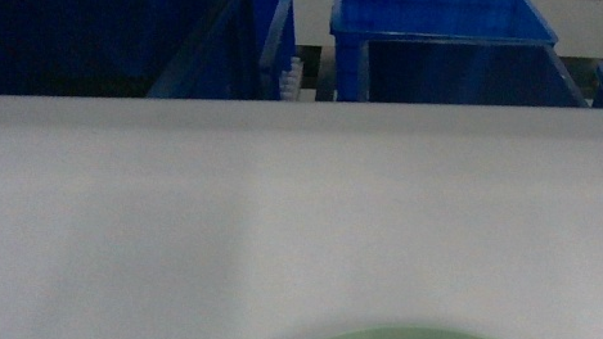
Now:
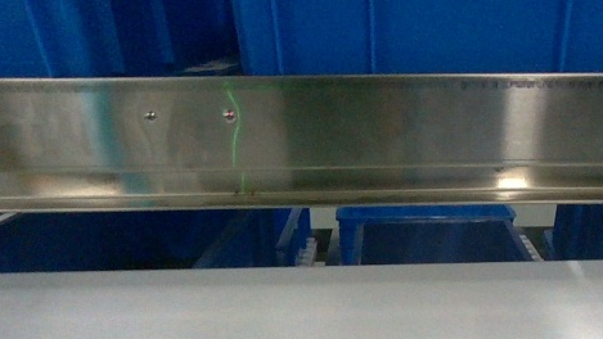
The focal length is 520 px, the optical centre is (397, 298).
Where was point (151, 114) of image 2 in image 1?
out of view
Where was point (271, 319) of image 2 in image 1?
[288, 193]
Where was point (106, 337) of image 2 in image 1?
[7, 216]
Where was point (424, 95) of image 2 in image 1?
out of view
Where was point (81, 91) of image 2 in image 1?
out of view
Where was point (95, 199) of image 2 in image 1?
out of view
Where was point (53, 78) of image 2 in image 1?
out of view
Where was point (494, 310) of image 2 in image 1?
out of view
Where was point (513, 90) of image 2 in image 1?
out of view
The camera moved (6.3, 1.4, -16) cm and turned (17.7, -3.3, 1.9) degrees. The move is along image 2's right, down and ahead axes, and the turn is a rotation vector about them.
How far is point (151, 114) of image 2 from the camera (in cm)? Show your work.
In image 1: out of view, so can't triangulate
Depth by eye ~ 36.3 cm
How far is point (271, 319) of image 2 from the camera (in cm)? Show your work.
In image 1: (288, 193)
Lens distortion: small
Corrected for the turn = (288, 193) rotated by (-17.7, 3.3, -1.9) degrees = (320, 359)
Shift in x = 320 - 271 = 49 px
Pixels from centre = 320 - 397 = -77 px
Depth = (focal length * move right - pixels from centre * move ahead) / shift = (520 * 6.3 - (-77) * (-16)) / 49 = (3276 - 1232) / 49 = 2044 / 49 = 41.7 cm
